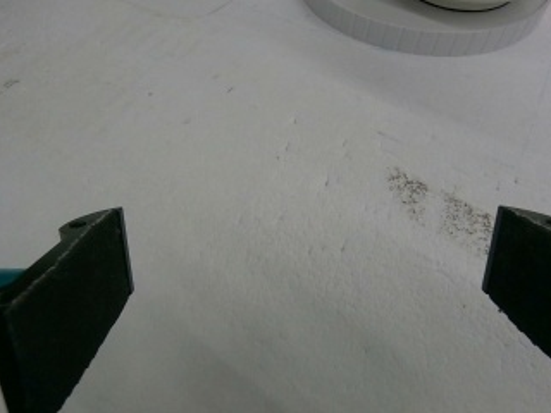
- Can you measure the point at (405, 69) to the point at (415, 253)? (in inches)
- ~4.7 inches
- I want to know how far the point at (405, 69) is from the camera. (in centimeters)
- ~21.8 centimeters
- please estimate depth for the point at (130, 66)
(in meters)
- ~0.219 meters
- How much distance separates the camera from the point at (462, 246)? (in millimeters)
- ~155 millimeters
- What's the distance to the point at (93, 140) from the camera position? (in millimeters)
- ~187 millimeters
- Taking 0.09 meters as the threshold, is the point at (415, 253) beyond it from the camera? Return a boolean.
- True
